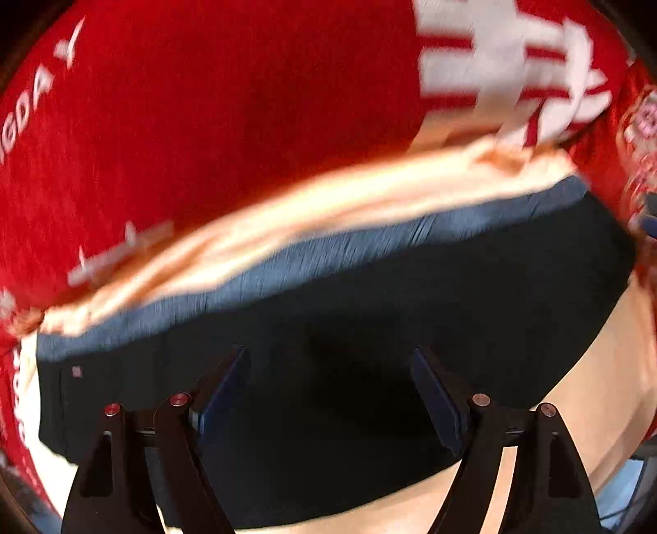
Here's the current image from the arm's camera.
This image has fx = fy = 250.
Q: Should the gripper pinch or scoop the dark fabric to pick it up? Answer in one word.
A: Pinch
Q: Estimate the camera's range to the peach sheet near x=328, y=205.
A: The range from the camera to the peach sheet near x=328, y=205 is 7.9in.
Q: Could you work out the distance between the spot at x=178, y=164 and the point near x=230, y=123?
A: The real-world distance between the spot at x=178, y=164 and the point near x=230, y=123 is approximately 2.0in.
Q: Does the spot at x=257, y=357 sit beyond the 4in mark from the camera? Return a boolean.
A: true
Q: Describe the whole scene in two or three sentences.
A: Two dark gripper fingers reach in from the bottom over a black piece of fabric with a blue-grey edge. Beneath it is a pale peach cloth, and behind that is red fabric with large white lettering. A bit of patterned red material shows at the right side.
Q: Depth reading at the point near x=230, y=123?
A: From where the picture was taken, the point near x=230, y=123 is about 5.6in away.
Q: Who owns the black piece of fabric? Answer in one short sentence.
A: I can't tell from the photo who owns it.
